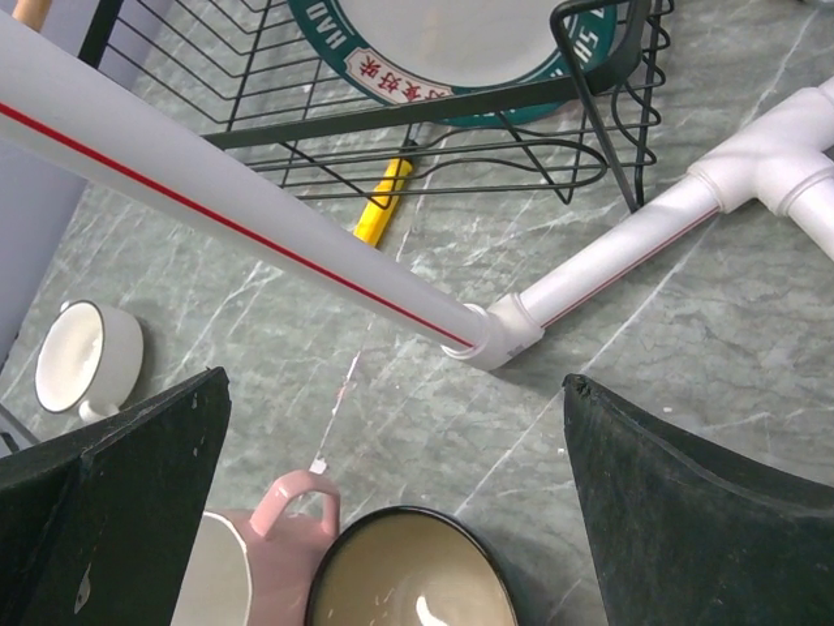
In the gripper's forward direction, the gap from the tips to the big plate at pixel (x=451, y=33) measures 292mm.
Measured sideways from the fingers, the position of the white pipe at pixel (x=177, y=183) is 58mm left.
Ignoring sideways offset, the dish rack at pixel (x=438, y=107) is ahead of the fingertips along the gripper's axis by 148mm.
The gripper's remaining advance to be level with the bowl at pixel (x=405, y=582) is 10mm.
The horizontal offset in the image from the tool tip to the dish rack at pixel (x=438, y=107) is 16mm right.
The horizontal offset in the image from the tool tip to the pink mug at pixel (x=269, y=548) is 70mm left.
